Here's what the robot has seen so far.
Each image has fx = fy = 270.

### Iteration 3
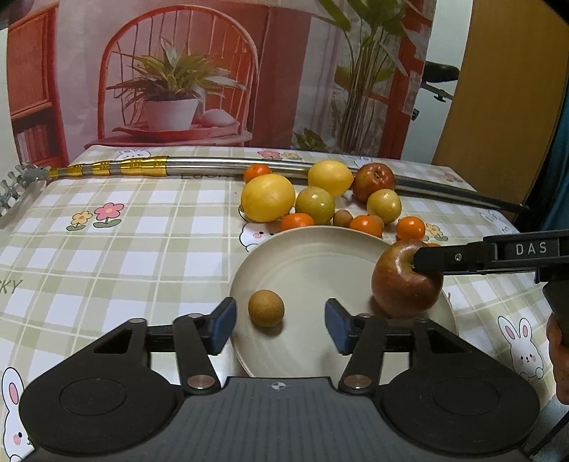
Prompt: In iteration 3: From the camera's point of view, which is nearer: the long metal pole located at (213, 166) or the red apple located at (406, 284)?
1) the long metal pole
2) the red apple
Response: 2

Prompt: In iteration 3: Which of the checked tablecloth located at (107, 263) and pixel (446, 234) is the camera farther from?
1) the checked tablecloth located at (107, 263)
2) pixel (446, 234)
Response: 2


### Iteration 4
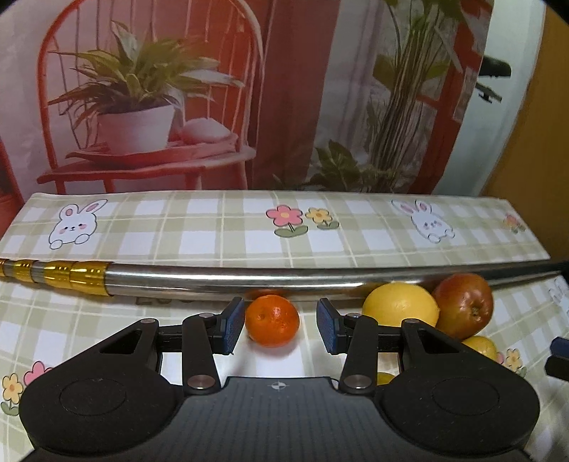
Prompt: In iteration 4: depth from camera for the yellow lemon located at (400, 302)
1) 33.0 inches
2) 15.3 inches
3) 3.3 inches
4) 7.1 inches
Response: 4

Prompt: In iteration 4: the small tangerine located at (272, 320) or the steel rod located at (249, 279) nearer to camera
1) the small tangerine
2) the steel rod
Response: 1

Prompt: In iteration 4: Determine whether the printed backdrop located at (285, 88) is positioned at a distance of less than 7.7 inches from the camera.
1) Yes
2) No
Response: 2

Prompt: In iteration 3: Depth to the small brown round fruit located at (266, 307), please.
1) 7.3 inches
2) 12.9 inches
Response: 1

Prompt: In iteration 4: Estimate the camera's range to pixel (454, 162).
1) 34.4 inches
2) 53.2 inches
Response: 1

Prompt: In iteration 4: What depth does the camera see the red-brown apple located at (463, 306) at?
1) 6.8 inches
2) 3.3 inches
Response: 1

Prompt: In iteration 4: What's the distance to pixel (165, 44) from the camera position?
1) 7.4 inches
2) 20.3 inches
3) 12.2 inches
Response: 3

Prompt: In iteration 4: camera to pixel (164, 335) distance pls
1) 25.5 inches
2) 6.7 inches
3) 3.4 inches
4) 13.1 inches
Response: 3

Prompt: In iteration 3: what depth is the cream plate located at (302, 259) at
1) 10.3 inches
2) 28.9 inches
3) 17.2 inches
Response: 1

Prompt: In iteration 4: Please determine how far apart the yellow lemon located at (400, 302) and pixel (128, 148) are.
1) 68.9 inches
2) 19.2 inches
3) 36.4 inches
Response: 2

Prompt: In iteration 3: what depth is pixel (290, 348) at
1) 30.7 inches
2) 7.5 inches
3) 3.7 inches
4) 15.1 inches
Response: 2

